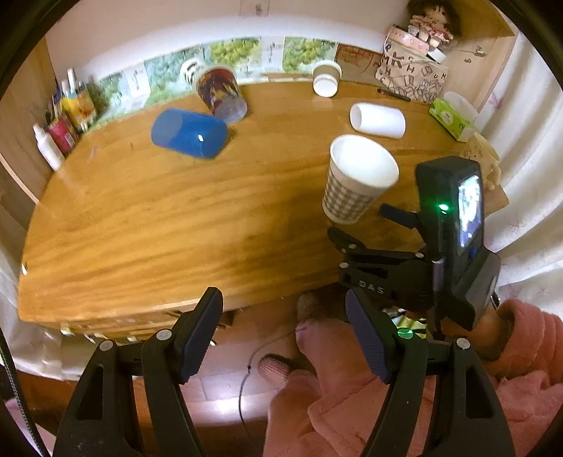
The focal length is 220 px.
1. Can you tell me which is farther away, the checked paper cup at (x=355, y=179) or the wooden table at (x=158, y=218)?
the wooden table
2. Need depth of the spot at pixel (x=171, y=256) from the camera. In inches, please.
8.4 inches
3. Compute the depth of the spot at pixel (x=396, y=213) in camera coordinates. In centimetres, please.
23.1 centimetres
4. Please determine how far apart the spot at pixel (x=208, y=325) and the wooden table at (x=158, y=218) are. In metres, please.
0.191 metres
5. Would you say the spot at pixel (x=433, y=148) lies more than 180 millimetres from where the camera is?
yep
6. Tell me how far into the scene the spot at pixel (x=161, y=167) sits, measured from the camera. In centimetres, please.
27.0 centimetres
